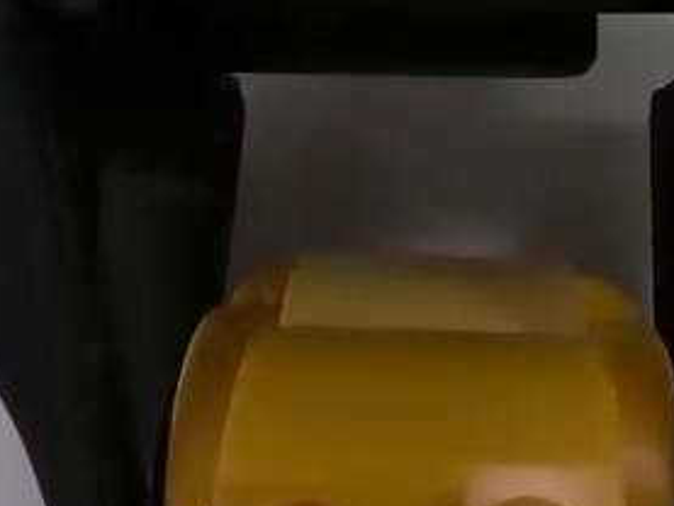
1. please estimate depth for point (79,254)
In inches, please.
3.5 in.
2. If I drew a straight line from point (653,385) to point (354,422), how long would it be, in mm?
31 mm.
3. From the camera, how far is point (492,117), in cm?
15.3 cm.
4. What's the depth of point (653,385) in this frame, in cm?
9.0 cm.
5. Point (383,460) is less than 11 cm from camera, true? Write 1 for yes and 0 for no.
1
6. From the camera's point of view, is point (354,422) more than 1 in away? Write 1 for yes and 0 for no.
1
